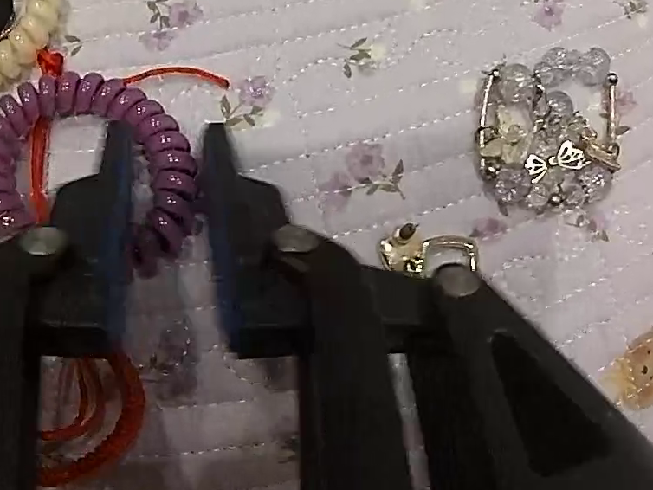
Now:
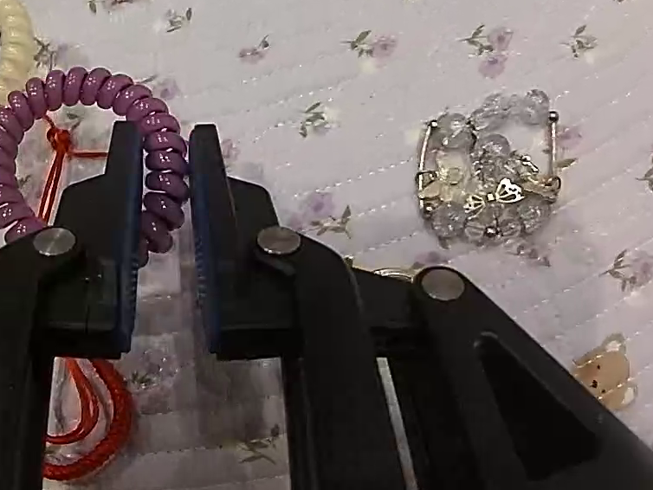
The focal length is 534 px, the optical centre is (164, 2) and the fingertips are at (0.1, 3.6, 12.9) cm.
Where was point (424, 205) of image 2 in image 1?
[486, 165]
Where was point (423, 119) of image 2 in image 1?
[479, 66]
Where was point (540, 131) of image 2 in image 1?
[596, 93]
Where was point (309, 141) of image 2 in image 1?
[354, 83]
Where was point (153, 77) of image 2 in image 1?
out of view
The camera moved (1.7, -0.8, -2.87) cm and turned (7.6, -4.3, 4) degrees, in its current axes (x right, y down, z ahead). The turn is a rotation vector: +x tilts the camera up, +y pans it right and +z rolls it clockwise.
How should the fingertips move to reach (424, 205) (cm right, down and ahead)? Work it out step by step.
Same point in image 1: (486, 165)
Lens distortion: too large to triangulate
Estimated depth ≈ 12.3 cm
Right of the camera ≈ 7.0 cm
Down from the camera ≈ 5.4 cm
From the fingertips = (right, down, depth) - fingertips = (7.0, 5.4, 12.3) - (0.1, 3.6, 12.9) = (6.9, 1.8, -0.6) cm
Would the fingertips close on that exact spot? no
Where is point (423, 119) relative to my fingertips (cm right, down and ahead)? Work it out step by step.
Same point in image 1: (479, 66)
Lens distortion: too large to triangulate
Estimated depth ≈ 14.1 cm
Right of the camera ≈ 7.6 cm
Down from the camera ≈ 3.4 cm
From the fingertips = (right, down, depth) - fingertips = (7.6, 3.4, 14.1) - (0.1, 3.6, 12.9) = (7.5, -0.2, 1.2) cm
Would the fingertips close on that exact spot? no
